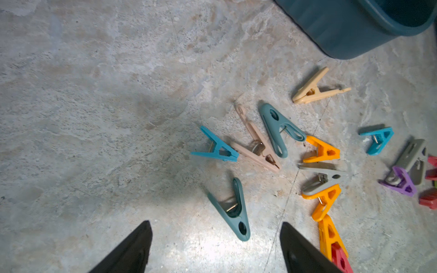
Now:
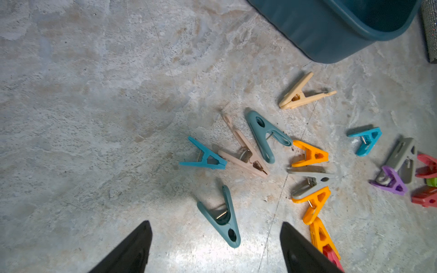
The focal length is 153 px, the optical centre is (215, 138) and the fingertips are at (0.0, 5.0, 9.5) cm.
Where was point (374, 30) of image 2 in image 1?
[398, 24]
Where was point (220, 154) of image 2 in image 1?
[233, 146]
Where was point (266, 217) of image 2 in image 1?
[275, 212]
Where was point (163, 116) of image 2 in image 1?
[175, 104]
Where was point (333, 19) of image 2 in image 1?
[355, 11]
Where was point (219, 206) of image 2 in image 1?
[229, 199]
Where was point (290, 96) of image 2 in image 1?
[305, 90]
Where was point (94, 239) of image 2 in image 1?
[102, 227]
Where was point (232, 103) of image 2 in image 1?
[246, 95]
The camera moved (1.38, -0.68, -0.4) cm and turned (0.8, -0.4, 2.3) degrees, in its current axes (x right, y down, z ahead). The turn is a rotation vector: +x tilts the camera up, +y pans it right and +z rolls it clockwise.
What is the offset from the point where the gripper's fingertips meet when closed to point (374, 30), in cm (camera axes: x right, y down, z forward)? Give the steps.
In image 1: (398, 24)
Lens distortion: small
With the camera's turn undone = (398, 24) rotated by (-0.8, 0.4, -2.3) degrees = (394, 19)
Shift in x = 394 - 374 = 20 px
Pixels from centre = 394 - 215 = 179 px
Depth = (focal length * move right - pixels from centre * move ahead) / shift = (153 * 1.38 - 179 * (-0.4)) / 20 = (211.14 - (-71.6)) / 20 = 282.74 / 20 = 14.1 cm
Right of the camera ≈ 14.7 cm
Down from the camera ≈ -9.3 cm
From the fingertips = (right, down, depth) - fingertips = (14.7, -9.3, 14.1) - (0.0, 5.0, 9.5) = (14.7, -14.3, 4.6) cm
Would closing now pinch that exact spot? no
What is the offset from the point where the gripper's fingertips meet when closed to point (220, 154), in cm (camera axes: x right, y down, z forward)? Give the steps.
In image 1: (233, 146)
Lens distortion: small
With the camera's turn undone = (233, 146) rotated by (-0.8, 0.4, -2.3) degrees = (234, 147)
Shift in x = 234 - 220 = 14 px
Pixels from centre = 234 - 215 = 19 px
Depth = (focal length * move right - pixels from centre * move ahead) / shift = (153 * 1.38 - 19 * (-0.4)) / 14 = (211.14 - (-7.6)) / 14 = 218.74 / 14 = 15.6 cm
Right of the camera = (x - centre x) * depth / focal length = (220 - 215) * 15.6 / 153 = 0.5 cm
Down from the camera = (y - centre y) * depth / focal length = (154 - 138) * 15.6 / 153 = 1.6 cm
From the fingertips = (right, down, depth) - fingertips = (0.5, 1.6, 15.6) - (0.0, 5.0, 9.5) = (0.5, -3.4, 6.1) cm
Would closing now pinch that exact spot? no
